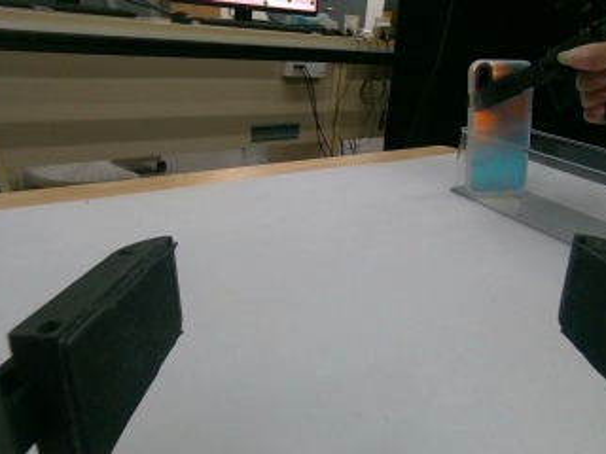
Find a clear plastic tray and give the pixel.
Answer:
[586, 222]

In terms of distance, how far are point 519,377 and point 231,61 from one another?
54.45 inches

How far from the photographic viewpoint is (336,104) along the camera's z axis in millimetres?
1639

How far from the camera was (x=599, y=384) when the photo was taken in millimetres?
214

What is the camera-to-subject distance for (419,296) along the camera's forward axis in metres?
0.28

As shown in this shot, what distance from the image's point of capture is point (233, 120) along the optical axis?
4.929 ft

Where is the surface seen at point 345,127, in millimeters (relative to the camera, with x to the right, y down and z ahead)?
(178, -414, 1703)

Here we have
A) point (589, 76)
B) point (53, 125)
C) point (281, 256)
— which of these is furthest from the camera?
point (53, 125)

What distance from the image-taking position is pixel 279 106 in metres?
1.55

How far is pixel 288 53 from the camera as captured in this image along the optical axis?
1.26 m

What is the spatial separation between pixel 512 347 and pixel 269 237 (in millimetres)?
196

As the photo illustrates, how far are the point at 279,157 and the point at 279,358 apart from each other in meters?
1.48

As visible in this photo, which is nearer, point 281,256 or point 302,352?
point 302,352

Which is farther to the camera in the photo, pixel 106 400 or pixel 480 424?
pixel 480 424

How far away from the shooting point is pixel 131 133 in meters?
1.36

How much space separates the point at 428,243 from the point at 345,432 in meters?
0.21

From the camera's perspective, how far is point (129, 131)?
1.36 m

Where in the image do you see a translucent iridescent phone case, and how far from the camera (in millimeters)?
[499, 127], 438 millimeters

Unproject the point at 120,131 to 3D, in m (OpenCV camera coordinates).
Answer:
(-0.585, -0.307, 1.345)
